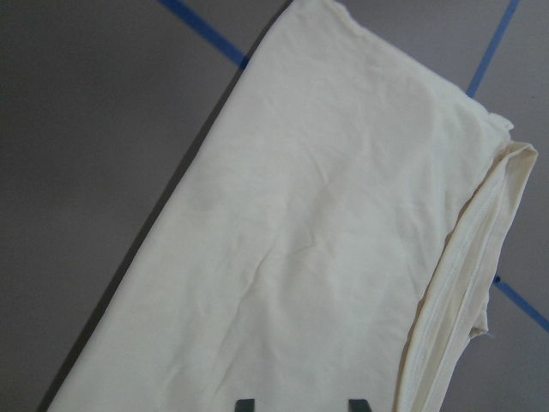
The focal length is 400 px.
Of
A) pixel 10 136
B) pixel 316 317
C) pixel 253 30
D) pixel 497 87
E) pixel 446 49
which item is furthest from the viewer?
pixel 497 87

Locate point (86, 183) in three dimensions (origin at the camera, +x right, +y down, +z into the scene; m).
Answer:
(-0.110, -0.015, 0.233)

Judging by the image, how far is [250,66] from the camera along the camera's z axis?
272 mm

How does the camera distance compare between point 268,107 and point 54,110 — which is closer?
point 54,110

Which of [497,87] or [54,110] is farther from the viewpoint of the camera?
[497,87]

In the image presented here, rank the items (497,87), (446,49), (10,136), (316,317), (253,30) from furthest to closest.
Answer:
(497,87) → (446,49) → (316,317) → (253,30) → (10,136)

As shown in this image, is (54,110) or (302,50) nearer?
(54,110)

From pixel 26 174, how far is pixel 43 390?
122mm

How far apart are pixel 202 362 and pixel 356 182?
0.171 meters

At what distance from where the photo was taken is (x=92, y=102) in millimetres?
235

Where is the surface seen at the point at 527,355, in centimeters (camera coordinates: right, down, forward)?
(25.9, 15.1, 40.7)

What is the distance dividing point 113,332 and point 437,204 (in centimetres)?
27.1

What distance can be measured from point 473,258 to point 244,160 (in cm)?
23.1

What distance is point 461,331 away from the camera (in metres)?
0.365

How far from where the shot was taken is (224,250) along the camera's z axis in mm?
269

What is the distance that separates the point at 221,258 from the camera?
26.8 cm

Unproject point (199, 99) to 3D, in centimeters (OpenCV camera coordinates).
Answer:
(-4.9, -7.1, 26.1)

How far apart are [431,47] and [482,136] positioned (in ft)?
0.319

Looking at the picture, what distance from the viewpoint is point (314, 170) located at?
29.6cm

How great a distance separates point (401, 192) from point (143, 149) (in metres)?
0.204

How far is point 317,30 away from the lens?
0.296 metres

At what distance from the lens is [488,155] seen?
1.236 ft

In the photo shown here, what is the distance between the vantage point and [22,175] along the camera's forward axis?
0.721 feet
